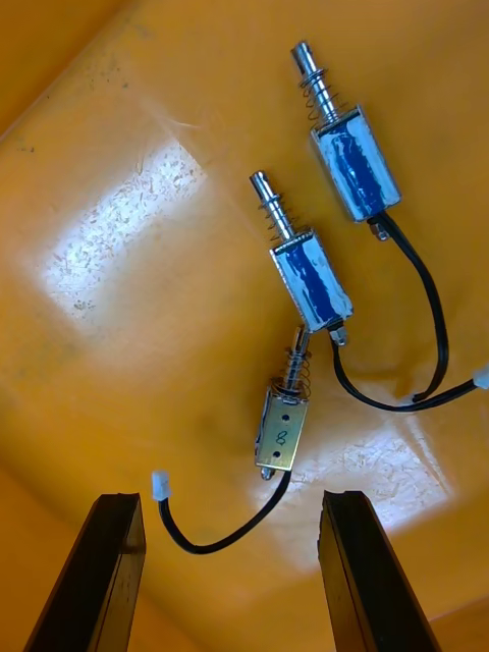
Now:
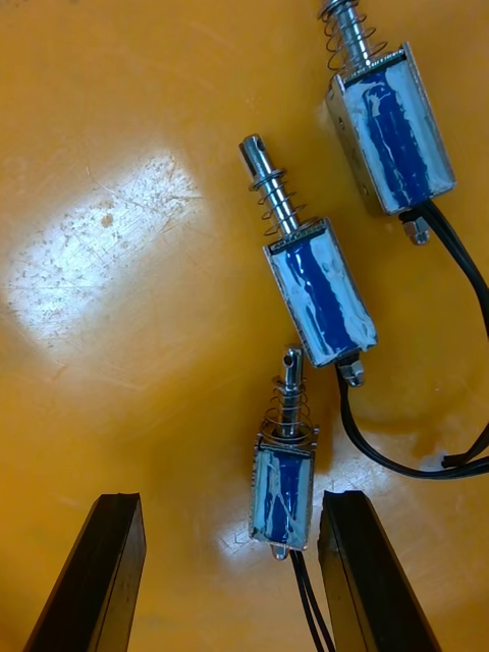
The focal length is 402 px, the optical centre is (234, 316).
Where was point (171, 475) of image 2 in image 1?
[212, 420]
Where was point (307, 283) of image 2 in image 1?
[302, 273]
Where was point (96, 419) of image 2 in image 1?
[155, 381]
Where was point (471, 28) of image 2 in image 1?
[410, 82]
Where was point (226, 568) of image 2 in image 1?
[257, 490]
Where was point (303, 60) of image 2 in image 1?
[290, 113]
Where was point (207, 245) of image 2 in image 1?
[229, 249]
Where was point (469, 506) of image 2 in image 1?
[439, 434]
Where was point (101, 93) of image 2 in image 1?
[148, 147]
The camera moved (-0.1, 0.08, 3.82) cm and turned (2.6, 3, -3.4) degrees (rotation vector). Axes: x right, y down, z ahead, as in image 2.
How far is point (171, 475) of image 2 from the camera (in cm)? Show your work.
Match in image 1: (212, 420)
Lens distortion: small
Without the rotation = (212, 420) rotated by (-2.6, -3, 3.4) degrees = (184, 438)
Shift in y = 438 - 475 = -37 px
Pixels from centre = 438 - 316 = 122 px
Depth = (focal length × move down - pixels from centre × move ahead) / shift = (402 × 0.08 - 122 × 3.82) / (-37) = (32.16 - 466.04) / (-37) = -433.88 / (-37) = 11.7 cm
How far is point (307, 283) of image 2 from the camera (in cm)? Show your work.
Match in image 1: (302, 273)
Lens distortion: small
Without the rotation = (302, 273) rotated by (-2.6, -3, 3.4) degrees = (282, 295)
Shift in x = 282 - 307 = -25 px
Pixels from centre = 282 - 234 = 48 px
Depth = (focal length × move right - pixels from centre × move ahead) / shift = (402 × (-0.1) - 48 × 3.82) / (-25) = (-40.2 - 183.36) / (-25) = -223.56 / (-25) = 8.9 cm
